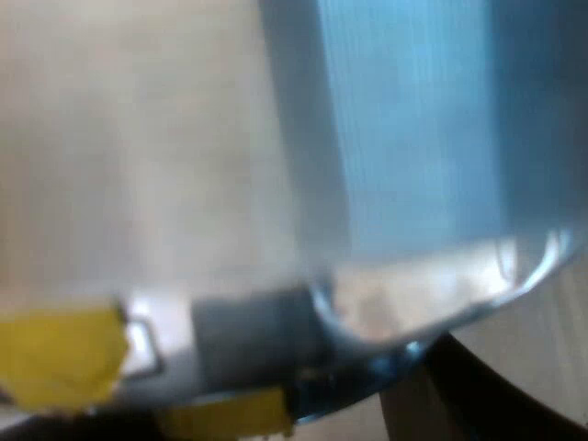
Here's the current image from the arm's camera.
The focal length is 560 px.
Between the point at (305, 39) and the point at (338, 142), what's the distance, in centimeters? 3.2cm
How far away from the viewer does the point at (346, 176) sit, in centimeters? 15.9cm
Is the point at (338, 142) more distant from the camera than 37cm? Nope
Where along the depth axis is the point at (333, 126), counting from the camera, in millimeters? 161mm
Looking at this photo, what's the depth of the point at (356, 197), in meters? 0.158m
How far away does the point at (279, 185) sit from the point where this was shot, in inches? 6.2in
